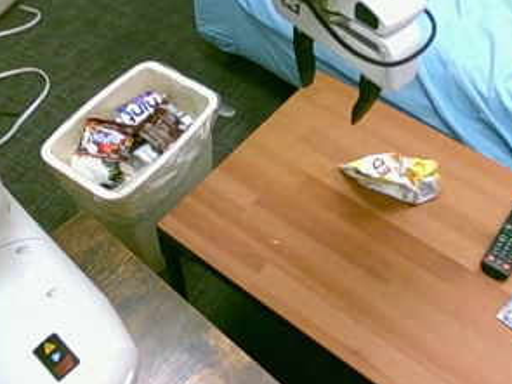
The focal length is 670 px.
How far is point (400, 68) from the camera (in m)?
0.710
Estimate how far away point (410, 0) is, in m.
0.685
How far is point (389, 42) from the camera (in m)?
0.688
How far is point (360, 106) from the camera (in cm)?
80.6
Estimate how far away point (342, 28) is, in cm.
74.9
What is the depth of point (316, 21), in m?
0.781
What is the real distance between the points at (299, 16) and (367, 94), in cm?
12.3
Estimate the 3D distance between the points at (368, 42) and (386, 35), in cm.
4.2
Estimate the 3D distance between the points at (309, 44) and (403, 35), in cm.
15.9
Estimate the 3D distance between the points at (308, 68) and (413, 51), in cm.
17.7
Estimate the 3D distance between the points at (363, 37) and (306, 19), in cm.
9.0
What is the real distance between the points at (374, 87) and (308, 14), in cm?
11.5
